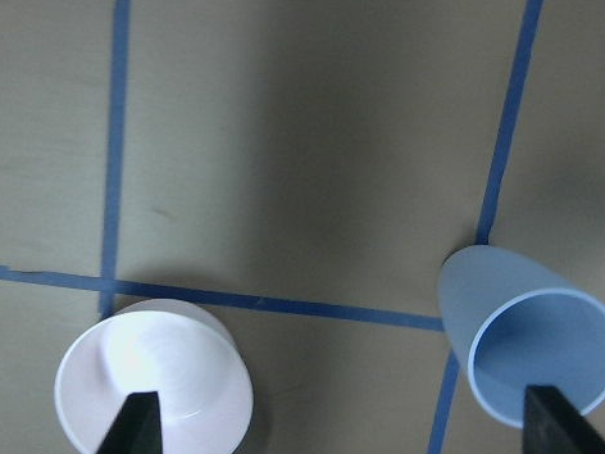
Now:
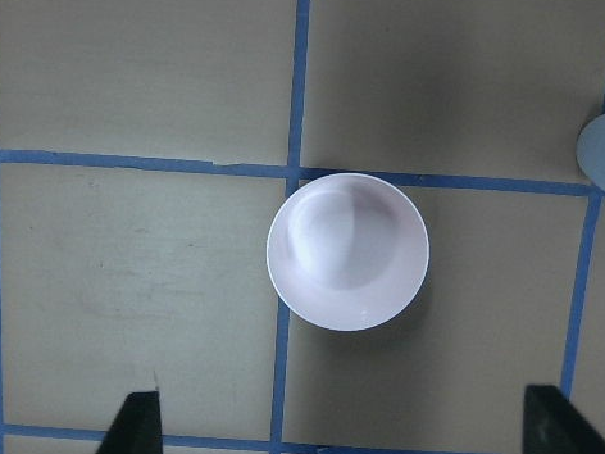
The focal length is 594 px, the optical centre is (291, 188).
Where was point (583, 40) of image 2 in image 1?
[457, 157]
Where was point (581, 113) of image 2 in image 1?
[449, 240]
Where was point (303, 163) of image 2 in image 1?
[119, 275]
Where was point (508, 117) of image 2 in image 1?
[364, 239]
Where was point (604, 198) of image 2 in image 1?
hidden
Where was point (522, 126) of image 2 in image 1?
[380, 250]
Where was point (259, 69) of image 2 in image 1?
[64, 164]
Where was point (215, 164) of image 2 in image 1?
[12, 270]
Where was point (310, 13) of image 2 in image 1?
[128, 101]
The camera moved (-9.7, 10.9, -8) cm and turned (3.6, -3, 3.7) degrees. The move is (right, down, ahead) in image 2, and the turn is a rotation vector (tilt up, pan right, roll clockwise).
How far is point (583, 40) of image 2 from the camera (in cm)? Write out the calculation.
Match in image 1: (457, 157)
Lens distortion: small
Without the rotation = (457, 157) rotated by (-3.6, 3, -3.7) degrees = (490, 182)
Shift in y = 182 - 40 = 142 px
Pixels from centre = 182 - 188 = -6 px
Depth = (focal length × move down - pixels from centre × move ahead) / shift = (594 × 10.9 - (-6) × (-8)) / 142 = (6474.6 - 48) / 142 = 6426.6 / 142 = 45.3 cm
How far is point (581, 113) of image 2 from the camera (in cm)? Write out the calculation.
Match in image 1: (449, 240)
Lens distortion: small
Without the rotation = (449, 240) rotated by (-3.6, 3, -3.7) degrees = (488, 267)
Shift in y = 267 - 113 = 154 px
Pixels from centre = 267 - 188 = 79 px
Depth = (focal length × move down - pixels from centre × move ahead) / shift = (594 × 10.9 - 79 × (-8)) / 154 = (6474.6 - (-632)) / 154 = 7106.6 / 154 = 46.1 cm
